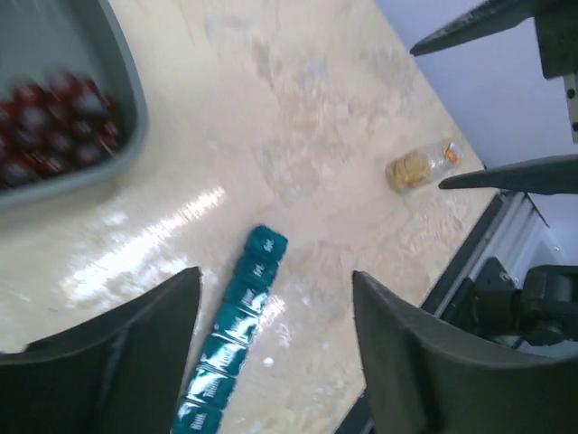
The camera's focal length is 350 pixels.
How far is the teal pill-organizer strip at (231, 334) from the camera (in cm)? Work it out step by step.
True size ≈ 3.8 cm
Edges: (213, 327), (250, 341)
Size in pixels = √((250 - 213)² + (341 - 327)²) = 40 px
Distance from the camera = focal length × true size / size in pixels = 350 × 3.8 / 40 = 33.2 cm
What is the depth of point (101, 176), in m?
0.268
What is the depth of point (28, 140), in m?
0.258
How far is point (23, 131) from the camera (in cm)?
25.4
